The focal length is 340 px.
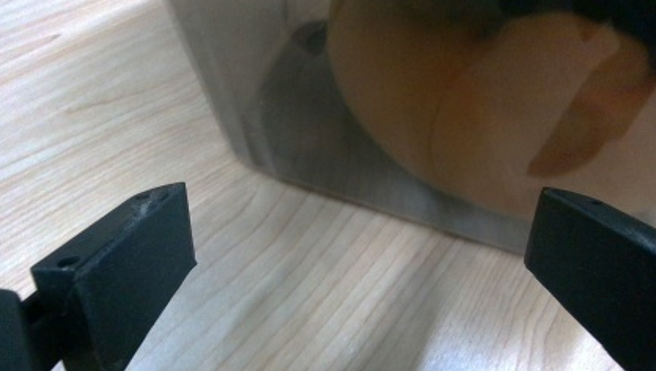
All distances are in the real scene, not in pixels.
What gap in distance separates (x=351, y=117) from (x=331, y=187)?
0.167 feet

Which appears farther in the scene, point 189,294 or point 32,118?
point 32,118

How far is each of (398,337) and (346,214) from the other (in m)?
0.051

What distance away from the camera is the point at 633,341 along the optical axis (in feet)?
0.211

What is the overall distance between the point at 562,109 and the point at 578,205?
0.022 metres

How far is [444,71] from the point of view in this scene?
0.261ft

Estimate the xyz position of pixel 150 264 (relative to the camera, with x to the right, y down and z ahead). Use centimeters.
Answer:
(-3.9, 1.7, 7.4)

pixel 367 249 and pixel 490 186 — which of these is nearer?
pixel 490 186

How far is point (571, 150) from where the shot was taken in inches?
3.26

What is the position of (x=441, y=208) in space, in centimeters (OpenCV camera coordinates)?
(4.0, 0.8, 12.1)

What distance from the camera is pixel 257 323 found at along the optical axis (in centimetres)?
11.9

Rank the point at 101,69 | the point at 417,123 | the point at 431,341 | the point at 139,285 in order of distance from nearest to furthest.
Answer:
the point at 139,285 → the point at 417,123 → the point at 431,341 → the point at 101,69

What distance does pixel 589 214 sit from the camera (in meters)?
0.071

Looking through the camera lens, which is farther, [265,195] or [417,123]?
[265,195]

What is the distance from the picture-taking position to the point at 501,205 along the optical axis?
0.104m

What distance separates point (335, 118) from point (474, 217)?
5.8 cm

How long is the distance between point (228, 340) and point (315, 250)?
44mm

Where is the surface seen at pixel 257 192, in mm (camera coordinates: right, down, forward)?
(-30, 3, 146)

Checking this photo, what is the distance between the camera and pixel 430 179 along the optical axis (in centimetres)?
10.8

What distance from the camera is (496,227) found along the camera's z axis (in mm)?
115

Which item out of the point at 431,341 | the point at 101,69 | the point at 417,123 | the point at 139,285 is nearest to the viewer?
the point at 139,285

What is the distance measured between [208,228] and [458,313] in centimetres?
10.1

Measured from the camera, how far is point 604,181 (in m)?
0.086
